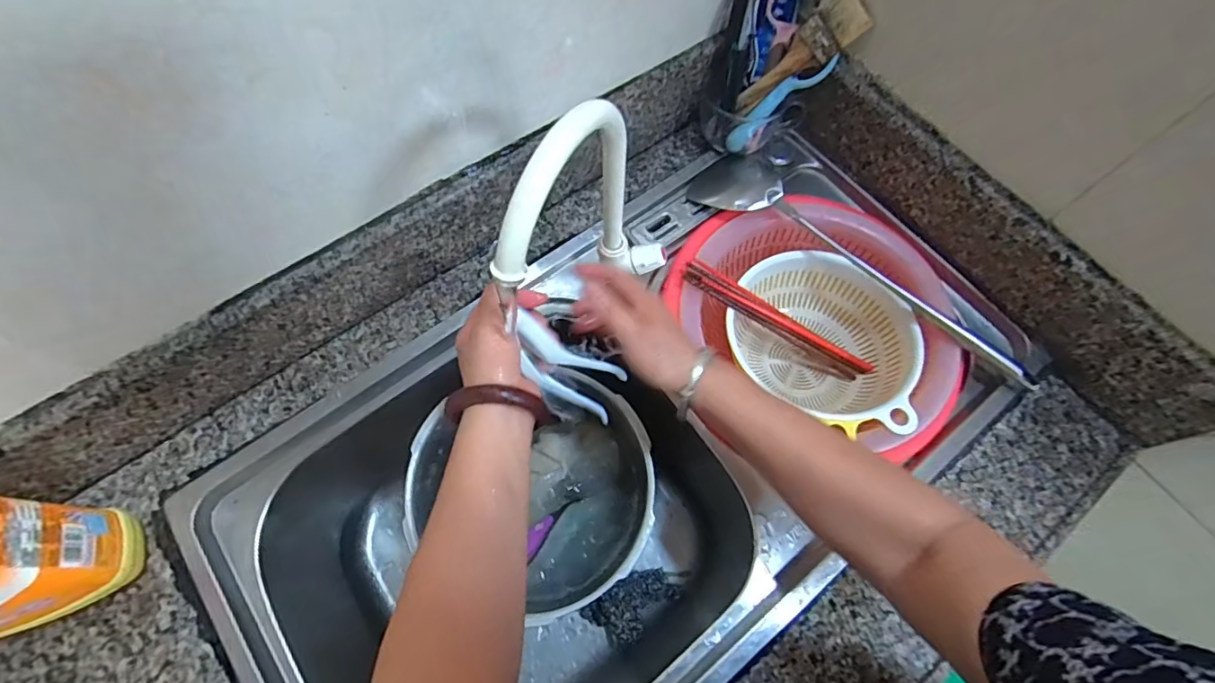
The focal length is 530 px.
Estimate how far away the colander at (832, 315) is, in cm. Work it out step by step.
Endpoints: (727, 340), (924, 341)
Physical size ≈ 23.1 cm
Apparent size = sqrt((924 - 727)^2 + (341 - 340)^2) = 197 px
Depth = focal length * physical size / apparent size = 530 * 23.1 / 197 = 62.1 cm
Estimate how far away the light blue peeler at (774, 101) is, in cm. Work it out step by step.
Endpoints: (729, 153), (837, 53)
Physical size ≈ 17.3 cm
Apparent size = sqrt((837 - 729)^2 + (153 - 53)^2) = 147 px
Depth = focal length * physical size / apparent size = 530 * 17.3 / 147 = 62.4 cm
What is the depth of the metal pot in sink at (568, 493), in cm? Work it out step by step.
Endpoints: (553, 369), (553, 620)
Physical size ≈ 29.4 cm
Apparent size = 620 - 369 = 251 px
Depth = focal length * physical size / apparent size = 530 * 29.4 / 251 = 62.1 cm
